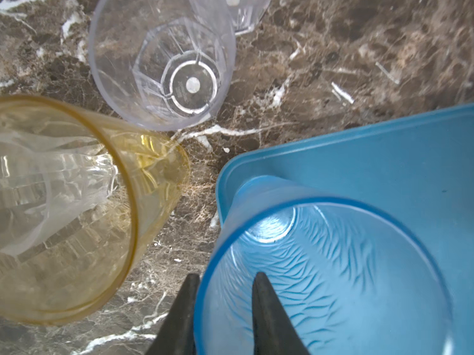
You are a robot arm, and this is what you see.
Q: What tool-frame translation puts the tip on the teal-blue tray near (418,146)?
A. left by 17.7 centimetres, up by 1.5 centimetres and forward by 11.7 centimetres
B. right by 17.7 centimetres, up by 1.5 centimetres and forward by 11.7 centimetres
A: B
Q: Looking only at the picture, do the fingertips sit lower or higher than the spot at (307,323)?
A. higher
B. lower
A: A
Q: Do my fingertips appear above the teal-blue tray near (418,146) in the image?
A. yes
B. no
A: B
